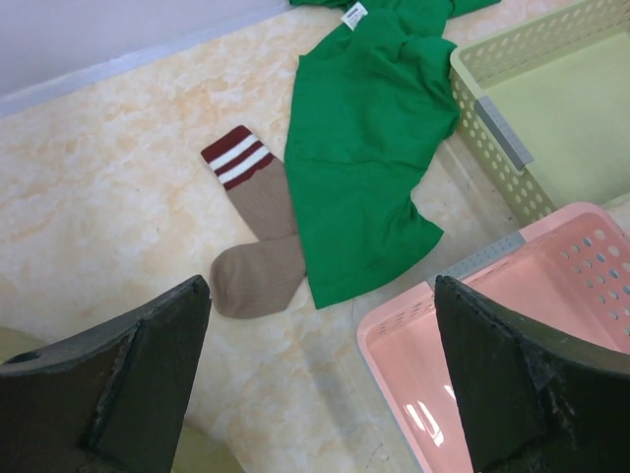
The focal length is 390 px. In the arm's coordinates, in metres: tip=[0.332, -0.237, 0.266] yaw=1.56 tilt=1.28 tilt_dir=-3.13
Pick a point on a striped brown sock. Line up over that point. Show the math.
Striped brown sock: at (258, 247)
Spot straight below the gripper: (343, 357)
Gap right in the image ≈ -0.088 m
Gap up in the image ≈ 0.112 m
Image right, in the arm's axes = (cos(yaw), sin(yaw)) = (cos(1.56), sin(1.56)) = (0.011, 1.000)
Image up, in the arm's axes = (-sin(yaw), cos(yaw)) = (-1.000, 0.011)
Move = gap right × image right + gap up × image up = -0.088 × (0.011, 1.000) + 0.112 × (-1.000, 0.011) = (-0.113, -0.087) m
New position = tip + move = (0.332, -0.237) + (-0.113, -0.087) = (0.219, -0.324) m
Length of the move = √((-0.113)² + (-0.087)²) = 0.143 m
Already lined up (within 0.02 m)? 0.143 ≥ 0.02, so no
